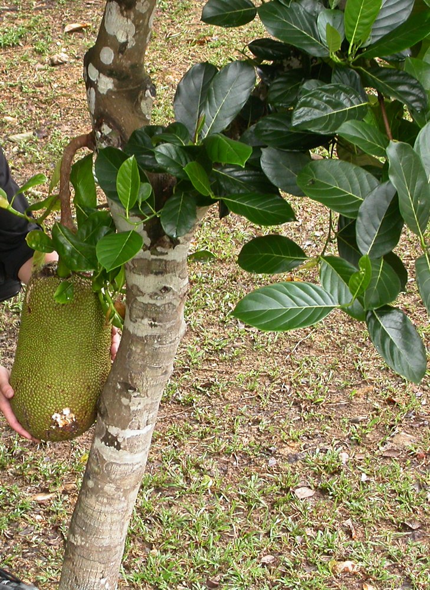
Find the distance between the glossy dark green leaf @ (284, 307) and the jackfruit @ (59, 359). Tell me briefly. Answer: Somewhere around 0.88 m.
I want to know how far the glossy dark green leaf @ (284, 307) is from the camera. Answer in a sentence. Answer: I'd say 1.71 m.
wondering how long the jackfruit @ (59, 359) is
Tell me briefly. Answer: close to 0.40 m
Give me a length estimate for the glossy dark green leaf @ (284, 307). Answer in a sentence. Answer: I'd guess 0.16 m.
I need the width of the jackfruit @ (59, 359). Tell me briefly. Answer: About 0.22 m.
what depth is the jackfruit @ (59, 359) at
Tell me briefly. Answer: Around 2.45 m.
